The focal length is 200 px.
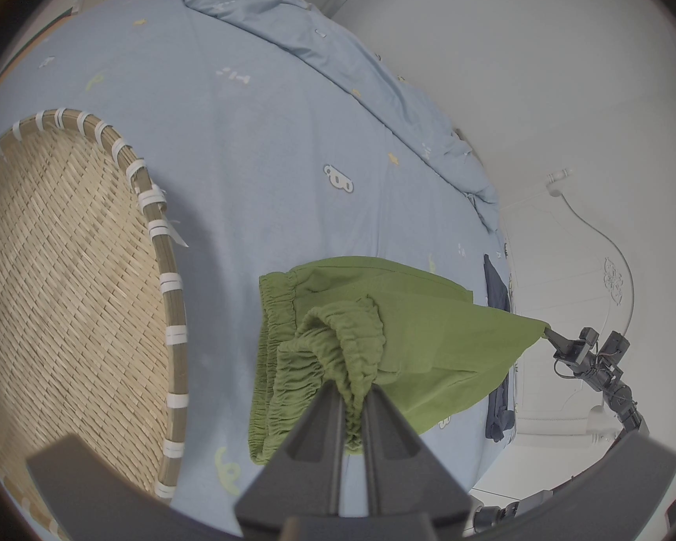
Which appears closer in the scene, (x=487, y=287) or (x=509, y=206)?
(x=487, y=287)

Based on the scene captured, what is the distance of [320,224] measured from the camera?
0.771 feet

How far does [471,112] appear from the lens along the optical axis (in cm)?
104.1

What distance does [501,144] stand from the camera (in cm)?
117.4

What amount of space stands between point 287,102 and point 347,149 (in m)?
0.122

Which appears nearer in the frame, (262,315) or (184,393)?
(184,393)

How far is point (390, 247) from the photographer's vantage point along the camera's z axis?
30.4 cm

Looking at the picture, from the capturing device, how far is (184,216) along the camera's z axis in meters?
0.151

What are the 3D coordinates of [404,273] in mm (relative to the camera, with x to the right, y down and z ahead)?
(100, 5, 294)

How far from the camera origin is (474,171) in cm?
62.2

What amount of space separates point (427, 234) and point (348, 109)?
30.2 cm

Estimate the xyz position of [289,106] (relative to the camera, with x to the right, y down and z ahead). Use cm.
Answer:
(-7.6, -24.8, 25.3)

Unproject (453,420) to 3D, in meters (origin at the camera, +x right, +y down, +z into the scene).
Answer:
(0.234, 0.309, 0.312)

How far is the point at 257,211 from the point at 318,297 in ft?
0.347

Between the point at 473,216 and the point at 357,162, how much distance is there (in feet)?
2.016

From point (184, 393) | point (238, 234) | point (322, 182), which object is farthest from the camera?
point (322, 182)

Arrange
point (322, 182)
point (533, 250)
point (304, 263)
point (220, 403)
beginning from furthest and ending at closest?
point (533, 250) → point (322, 182) → point (304, 263) → point (220, 403)

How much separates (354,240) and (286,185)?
4.26 inches

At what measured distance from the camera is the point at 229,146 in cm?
18.7

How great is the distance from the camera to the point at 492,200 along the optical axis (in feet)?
2.358

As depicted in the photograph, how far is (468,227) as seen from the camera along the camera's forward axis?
0.594m

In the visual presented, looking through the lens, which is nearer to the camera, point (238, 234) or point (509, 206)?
point (238, 234)

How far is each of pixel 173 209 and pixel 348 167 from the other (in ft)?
0.790
